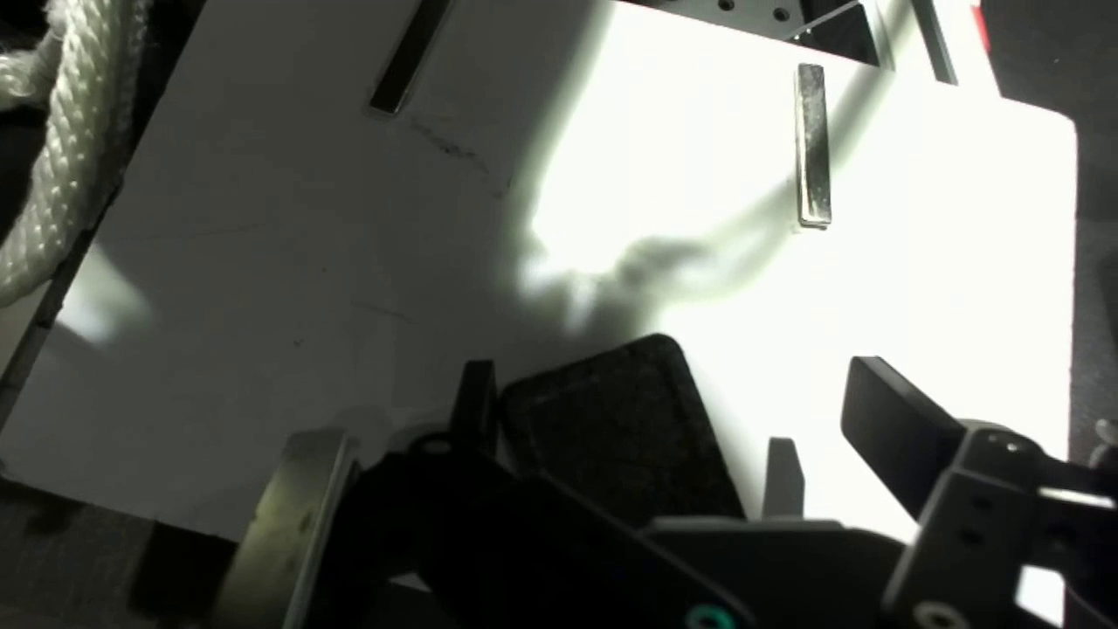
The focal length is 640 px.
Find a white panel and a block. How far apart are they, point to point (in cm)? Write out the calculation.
White panel: pixel (262, 289), depth ≈ 18.9 cm
Block: pixel (629, 446), depth ≈ 17.6 cm
Gap across the image ≈ 11.5 cm
Depth gap = 18.9 - 17.6 = 1.3 cm
Straight-line distance = √(gap across the image² + depth gap²) = √(11.5² + 1.3²) = 11.6 cm
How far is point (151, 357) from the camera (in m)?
0.181
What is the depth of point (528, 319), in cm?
19.1
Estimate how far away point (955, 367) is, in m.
0.194
